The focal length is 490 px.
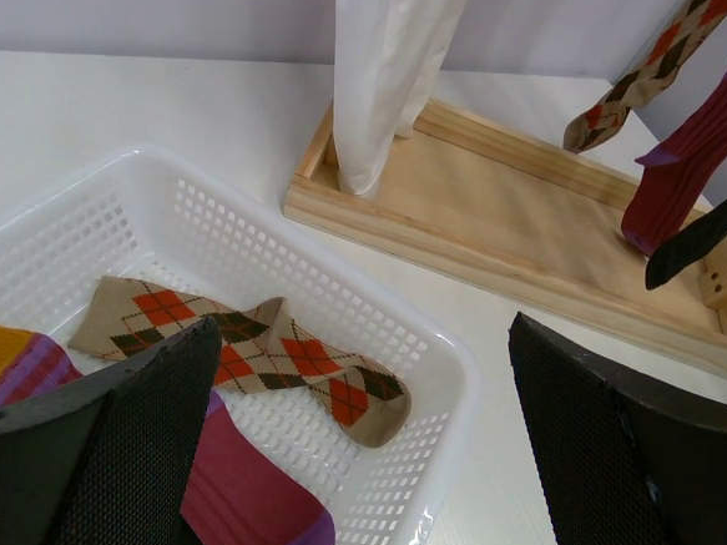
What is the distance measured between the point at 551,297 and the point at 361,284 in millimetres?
257

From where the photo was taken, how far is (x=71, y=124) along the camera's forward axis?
0.52 meters

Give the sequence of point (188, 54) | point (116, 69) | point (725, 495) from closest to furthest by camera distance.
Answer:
point (725, 495) < point (116, 69) < point (188, 54)

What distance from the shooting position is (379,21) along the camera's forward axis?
1.265 feet

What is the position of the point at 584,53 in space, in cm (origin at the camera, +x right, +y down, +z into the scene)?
(39.6, -39.4, 86.0)

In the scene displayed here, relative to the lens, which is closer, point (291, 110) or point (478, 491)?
point (478, 491)

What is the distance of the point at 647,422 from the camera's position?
0.07 m

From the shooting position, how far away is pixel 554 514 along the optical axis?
114mm

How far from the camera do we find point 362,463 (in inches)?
15.49

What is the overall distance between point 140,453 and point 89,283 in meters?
0.36

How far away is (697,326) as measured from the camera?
1.743 ft

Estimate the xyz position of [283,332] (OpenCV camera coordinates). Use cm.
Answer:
(-6.5, 4.9, 39.7)

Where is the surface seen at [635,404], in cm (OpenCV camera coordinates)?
(4.5, 2.2, 8.0)

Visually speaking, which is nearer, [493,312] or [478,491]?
[478,491]

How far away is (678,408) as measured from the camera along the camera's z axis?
7.7cm

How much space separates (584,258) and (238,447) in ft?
1.54

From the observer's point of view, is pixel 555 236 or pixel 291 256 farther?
pixel 555 236

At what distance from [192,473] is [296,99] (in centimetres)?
47.7

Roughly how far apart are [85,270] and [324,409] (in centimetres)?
23.0

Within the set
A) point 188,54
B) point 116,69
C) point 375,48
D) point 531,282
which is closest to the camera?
point 375,48

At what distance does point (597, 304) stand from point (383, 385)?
10.70 inches

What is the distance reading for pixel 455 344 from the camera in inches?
14.50

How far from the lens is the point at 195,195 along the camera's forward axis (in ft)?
1.32
